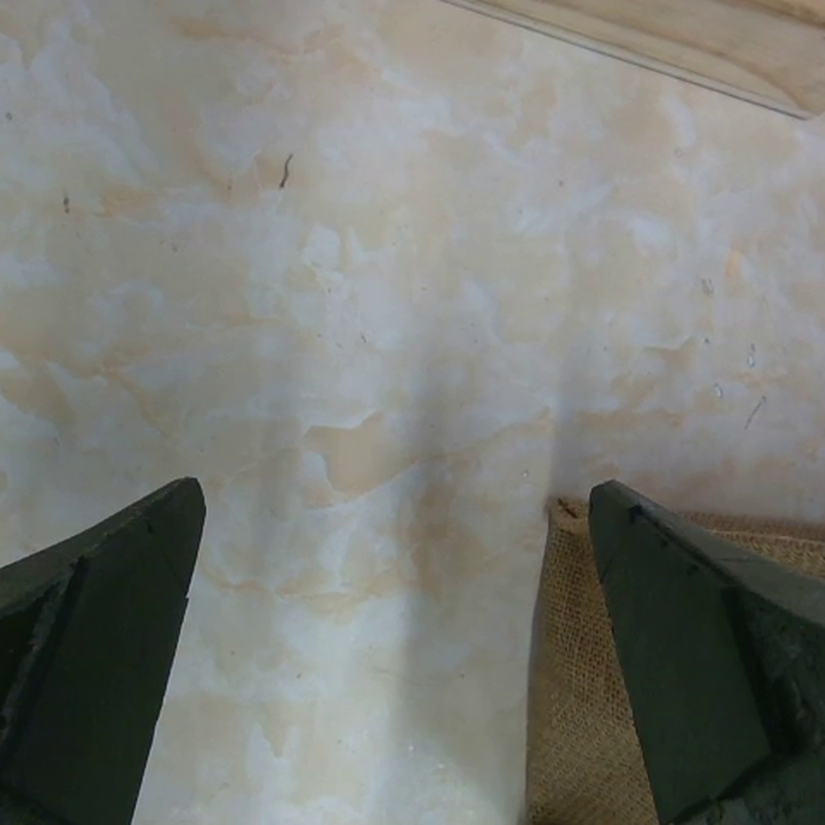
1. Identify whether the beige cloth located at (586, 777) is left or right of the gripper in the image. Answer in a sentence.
To grasp the beige cloth located at (586, 777), the jaws have to slide right.
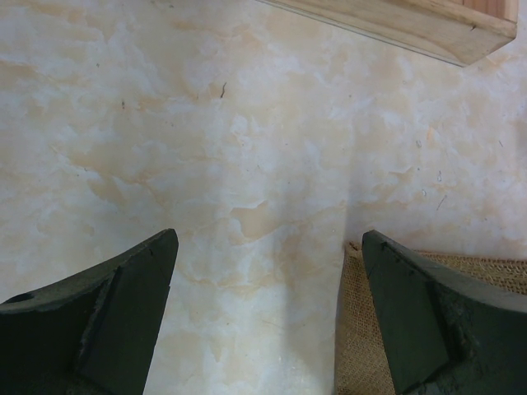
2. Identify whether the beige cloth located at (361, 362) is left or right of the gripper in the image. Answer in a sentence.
To grasp the beige cloth located at (361, 362), the jaws have to slide right.
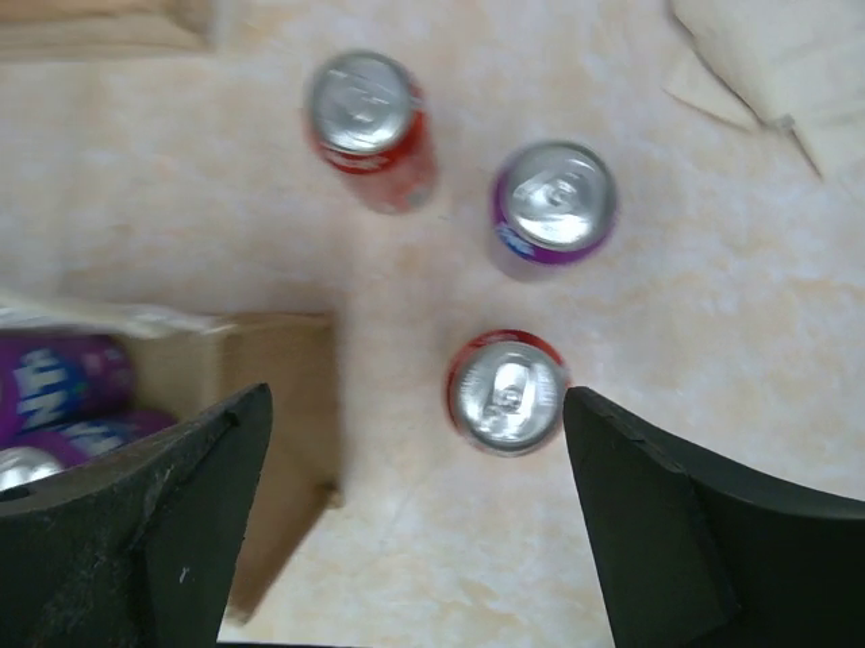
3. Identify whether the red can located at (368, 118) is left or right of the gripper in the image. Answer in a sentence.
To grasp the red can located at (368, 118), the jaws have to slide left.
